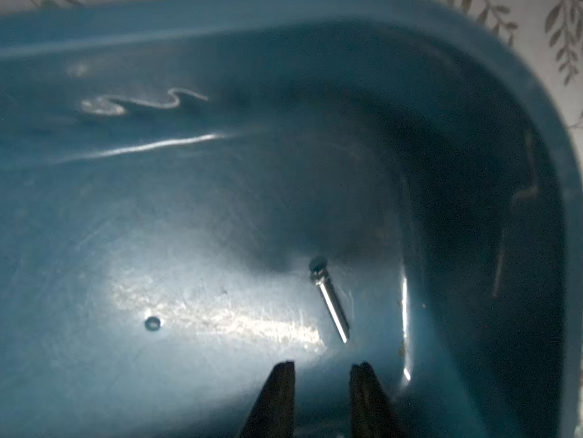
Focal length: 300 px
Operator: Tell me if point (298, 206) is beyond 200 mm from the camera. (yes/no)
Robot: no
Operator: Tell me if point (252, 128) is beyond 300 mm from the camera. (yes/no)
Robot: no
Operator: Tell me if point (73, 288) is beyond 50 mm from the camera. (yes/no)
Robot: yes
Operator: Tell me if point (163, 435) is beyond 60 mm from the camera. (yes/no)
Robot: yes
